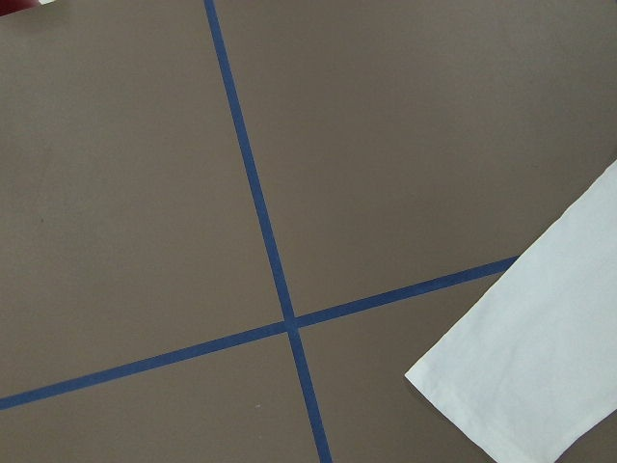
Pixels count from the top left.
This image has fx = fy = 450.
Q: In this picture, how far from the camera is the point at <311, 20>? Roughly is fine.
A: Somewhere near 460 millimeters.
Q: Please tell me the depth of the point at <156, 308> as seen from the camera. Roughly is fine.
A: I'd say 412 millimeters.
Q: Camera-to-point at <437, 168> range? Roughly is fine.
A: Looks like 423 millimeters.
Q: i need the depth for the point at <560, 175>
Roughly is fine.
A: About 415 millimeters from the camera.
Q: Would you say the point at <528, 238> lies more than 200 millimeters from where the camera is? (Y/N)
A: Y.
